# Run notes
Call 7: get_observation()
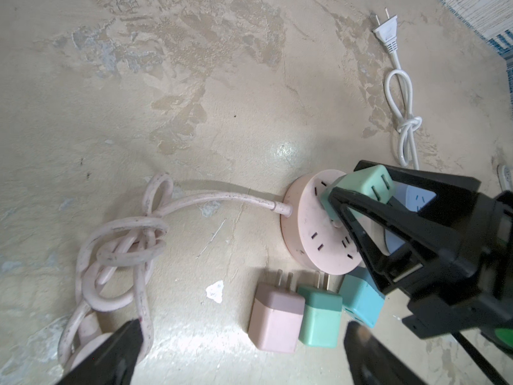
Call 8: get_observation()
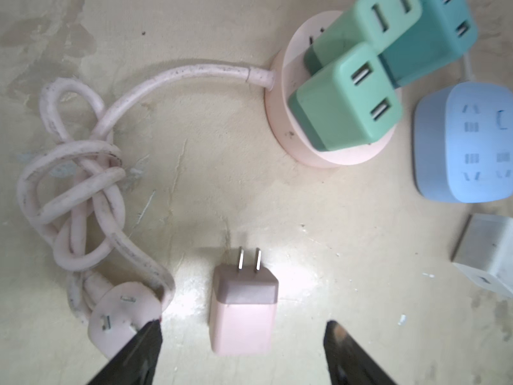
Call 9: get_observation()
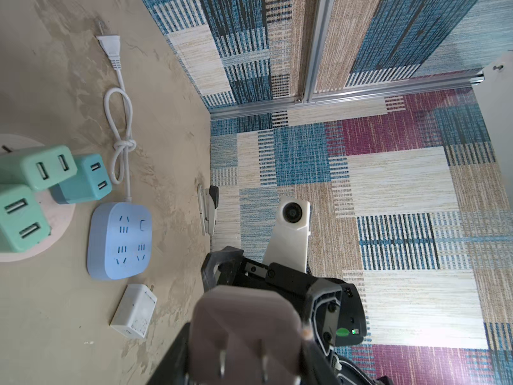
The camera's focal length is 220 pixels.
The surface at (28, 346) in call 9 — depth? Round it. The surface at (28, 346) in call 9 sits about 20 cm away.
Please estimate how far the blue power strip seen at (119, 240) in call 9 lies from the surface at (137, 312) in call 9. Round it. Estimated: 11 cm.
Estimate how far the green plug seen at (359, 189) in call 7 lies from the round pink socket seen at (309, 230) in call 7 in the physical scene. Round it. Somewhere around 6 cm.
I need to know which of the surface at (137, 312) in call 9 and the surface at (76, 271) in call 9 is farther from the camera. The surface at (137, 312) in call 9.
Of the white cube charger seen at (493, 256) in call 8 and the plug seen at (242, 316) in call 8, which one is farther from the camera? Probably the white cube charger.
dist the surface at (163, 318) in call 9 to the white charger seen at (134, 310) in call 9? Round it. They're about 15 cm apart.
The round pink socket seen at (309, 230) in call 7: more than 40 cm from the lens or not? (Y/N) N
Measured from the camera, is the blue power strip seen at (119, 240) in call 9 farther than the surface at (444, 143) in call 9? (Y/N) N
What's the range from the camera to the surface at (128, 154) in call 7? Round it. Approximately 17 cm.
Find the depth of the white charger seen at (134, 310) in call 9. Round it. Somewhere near 31 cm.
